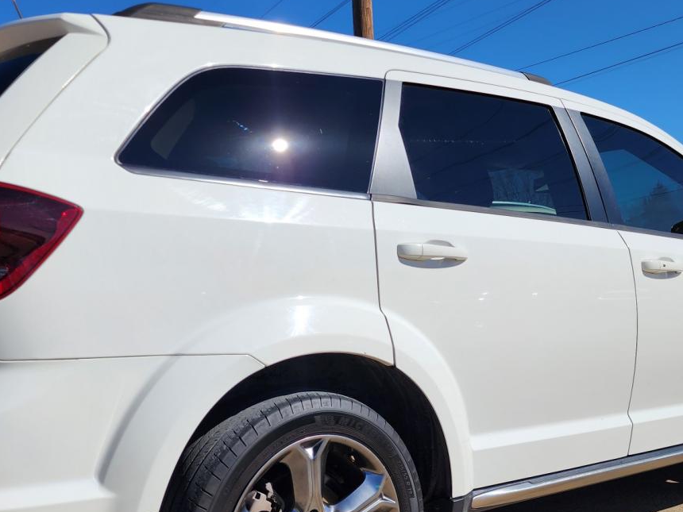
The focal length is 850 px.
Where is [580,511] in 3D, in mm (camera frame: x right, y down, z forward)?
(1158, 1240, 4086)

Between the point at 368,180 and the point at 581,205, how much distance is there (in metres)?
1.06

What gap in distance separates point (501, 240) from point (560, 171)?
0.63 metres

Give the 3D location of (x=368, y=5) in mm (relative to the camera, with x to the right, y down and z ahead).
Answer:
(321, -3040, 10669)

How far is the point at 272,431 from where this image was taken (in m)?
2.18

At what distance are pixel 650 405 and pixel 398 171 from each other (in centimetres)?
147

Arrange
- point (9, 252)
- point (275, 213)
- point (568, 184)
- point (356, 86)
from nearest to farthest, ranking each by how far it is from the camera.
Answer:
point (9, 252) → point (275, 213) → point (356, 86) → point (568, 184)

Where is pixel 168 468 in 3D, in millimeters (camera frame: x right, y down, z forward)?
(-418, 515, 2031)

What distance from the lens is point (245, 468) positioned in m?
2.14

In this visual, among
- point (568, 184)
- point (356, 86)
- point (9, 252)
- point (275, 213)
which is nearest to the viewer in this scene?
point (9, 252)

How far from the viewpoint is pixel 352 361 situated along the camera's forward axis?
98.6 inches

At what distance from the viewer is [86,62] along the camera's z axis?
2.23 meters

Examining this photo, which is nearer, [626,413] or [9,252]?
[9,252]

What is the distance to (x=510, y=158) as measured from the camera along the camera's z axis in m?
3.18

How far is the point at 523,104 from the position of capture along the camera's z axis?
10.8 ft

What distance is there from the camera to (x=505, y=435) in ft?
9.17

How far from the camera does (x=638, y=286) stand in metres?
3.26

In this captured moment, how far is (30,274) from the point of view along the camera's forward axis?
6.34ft

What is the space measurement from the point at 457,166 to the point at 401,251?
21.0 inches

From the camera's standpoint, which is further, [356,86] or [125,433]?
[356,86]

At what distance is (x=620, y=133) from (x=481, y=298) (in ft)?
4.42

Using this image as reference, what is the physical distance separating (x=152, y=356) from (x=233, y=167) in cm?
60
